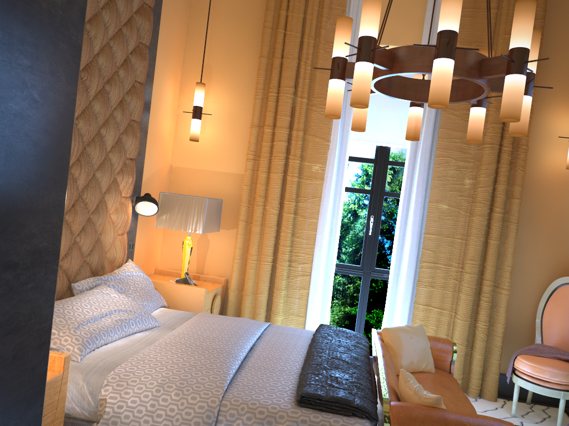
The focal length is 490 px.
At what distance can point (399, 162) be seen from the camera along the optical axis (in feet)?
15.5

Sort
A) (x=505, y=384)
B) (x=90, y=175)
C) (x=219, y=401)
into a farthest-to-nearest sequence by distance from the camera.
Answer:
1. (x=505, y=384)
2. (x=90, y=175)
3. (x=219, y=401)

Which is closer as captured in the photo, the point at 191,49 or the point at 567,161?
the point at 567,161

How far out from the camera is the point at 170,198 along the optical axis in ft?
13.3

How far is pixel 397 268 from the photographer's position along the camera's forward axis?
4.41 meters

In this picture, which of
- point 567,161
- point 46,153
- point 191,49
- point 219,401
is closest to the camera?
point 46,153

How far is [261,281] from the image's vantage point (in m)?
4.44

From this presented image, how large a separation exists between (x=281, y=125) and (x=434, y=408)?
9.35 ft

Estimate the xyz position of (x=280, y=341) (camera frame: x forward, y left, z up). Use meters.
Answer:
(3.20, 0.02, -0.77)

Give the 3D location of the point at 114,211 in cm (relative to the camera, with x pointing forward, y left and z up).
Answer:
(364, 126, 9)

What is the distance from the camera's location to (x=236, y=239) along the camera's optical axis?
14.7ft

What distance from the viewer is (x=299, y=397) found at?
7.39 feet

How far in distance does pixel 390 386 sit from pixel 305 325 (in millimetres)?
1976

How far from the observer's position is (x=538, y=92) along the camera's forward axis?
169 inches

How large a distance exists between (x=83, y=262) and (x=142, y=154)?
1.11 meters

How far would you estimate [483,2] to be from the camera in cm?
420

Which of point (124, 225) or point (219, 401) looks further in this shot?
point (124, 225)

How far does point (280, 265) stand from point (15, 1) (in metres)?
3.73

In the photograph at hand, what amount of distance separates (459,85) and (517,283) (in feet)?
7.58

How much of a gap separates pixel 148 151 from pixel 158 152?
8.1 inches

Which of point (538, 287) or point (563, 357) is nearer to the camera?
point (563, 357)

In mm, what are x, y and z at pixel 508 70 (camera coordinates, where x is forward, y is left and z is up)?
(2206, -1002, 685)

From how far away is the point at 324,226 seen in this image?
4.41 meters
